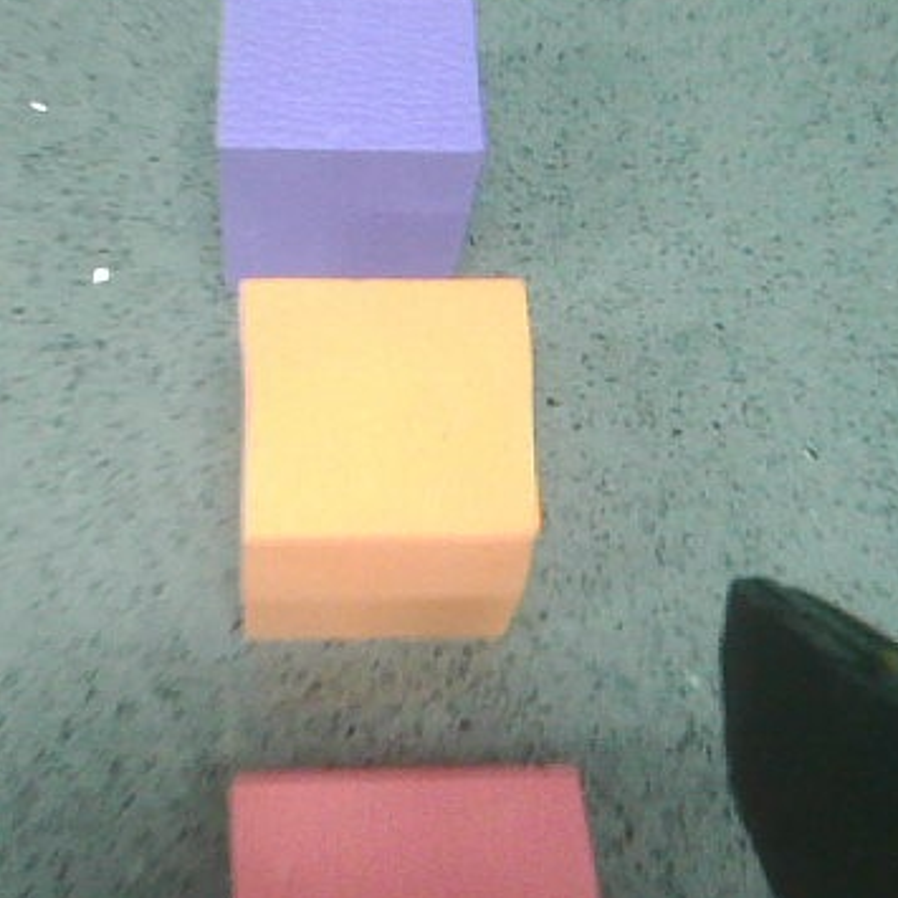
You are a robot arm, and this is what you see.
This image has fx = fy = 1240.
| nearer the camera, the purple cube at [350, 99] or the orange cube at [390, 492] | The orange cube. |
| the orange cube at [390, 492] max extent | 78 millimeters. |
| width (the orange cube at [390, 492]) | 56 millimeters. |
